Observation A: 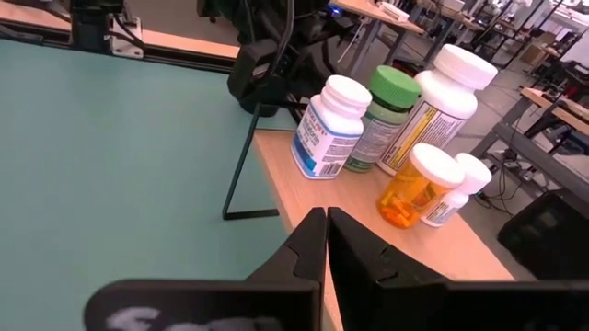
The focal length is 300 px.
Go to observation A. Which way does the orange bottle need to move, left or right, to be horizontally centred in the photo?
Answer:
left
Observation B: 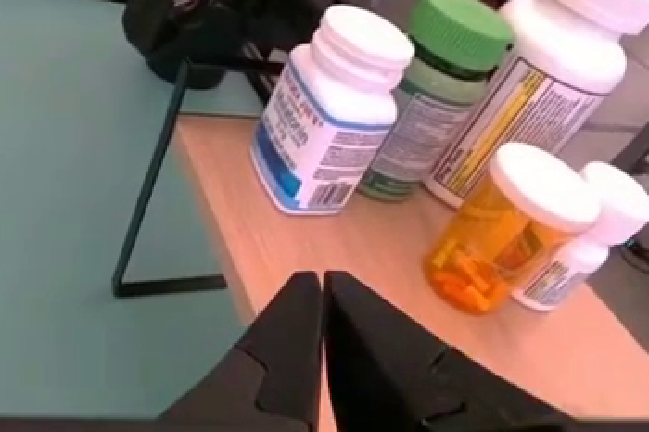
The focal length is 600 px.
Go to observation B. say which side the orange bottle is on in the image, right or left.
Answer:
right
